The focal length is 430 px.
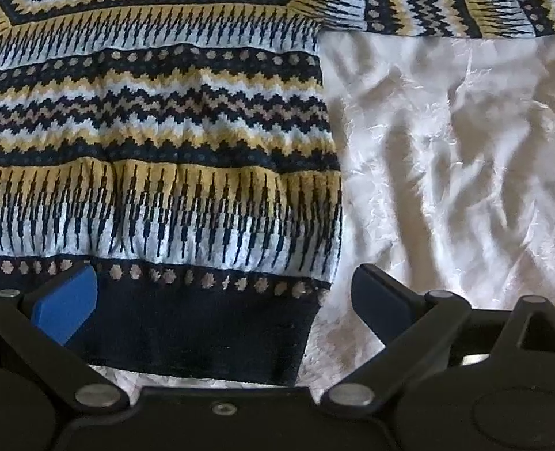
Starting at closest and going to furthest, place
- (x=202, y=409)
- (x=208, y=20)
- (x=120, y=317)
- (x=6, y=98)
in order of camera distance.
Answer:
(x=202, y=409) < (x=120, y=317) < (x=6, y=98) < (x=208, y=20)

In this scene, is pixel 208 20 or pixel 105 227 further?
pixel 208 20

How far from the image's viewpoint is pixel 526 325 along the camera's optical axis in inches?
3.11

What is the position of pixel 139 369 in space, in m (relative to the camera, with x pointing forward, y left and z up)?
(0.301, 0.101, -0.112)

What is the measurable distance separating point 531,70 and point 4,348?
21.96 inches

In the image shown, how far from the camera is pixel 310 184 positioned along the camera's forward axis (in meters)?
0.344

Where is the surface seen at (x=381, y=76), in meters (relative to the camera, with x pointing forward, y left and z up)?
(0.412, -0.109, 0.149)

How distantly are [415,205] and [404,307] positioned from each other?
274 mm

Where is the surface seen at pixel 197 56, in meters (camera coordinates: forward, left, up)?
(0.383, 0.076, 0.162)

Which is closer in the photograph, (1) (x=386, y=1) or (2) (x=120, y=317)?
(2) (x=120, y=317)

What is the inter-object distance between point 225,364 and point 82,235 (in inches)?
5.89

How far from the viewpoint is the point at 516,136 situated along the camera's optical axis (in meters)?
0.386

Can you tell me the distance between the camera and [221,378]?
0.301 meters

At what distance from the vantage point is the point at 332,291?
33.5cm

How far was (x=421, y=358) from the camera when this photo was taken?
2.80 inches

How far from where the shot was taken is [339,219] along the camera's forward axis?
13.03 inches

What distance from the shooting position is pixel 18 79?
1.208 feet

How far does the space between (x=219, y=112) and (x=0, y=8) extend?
0.358m

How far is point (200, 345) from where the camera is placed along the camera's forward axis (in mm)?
309

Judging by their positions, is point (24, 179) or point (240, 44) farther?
point (240, 44)

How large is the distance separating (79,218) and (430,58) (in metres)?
0.395

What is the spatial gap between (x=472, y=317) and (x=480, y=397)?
0.107ft

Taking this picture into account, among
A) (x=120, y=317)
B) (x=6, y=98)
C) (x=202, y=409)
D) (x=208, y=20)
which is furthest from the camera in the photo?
(x=208, y=20)
